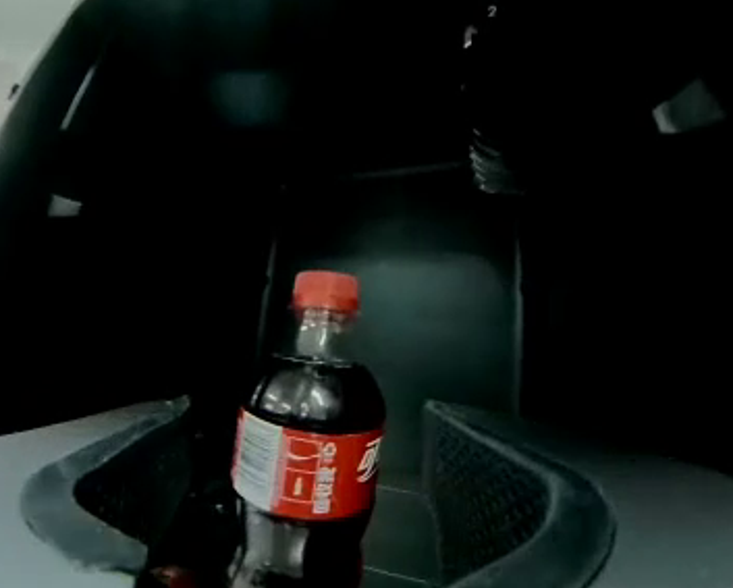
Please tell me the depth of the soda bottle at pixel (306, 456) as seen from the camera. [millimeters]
Close to 77 millimeters.

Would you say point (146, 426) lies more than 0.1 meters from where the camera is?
No

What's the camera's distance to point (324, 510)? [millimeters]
I'd say 75 millimeters.

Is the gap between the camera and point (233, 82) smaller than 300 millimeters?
Yes

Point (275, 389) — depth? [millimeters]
About 86 millimeters from the camera.

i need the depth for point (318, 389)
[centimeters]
I'd estimate 8.7 centimeters.

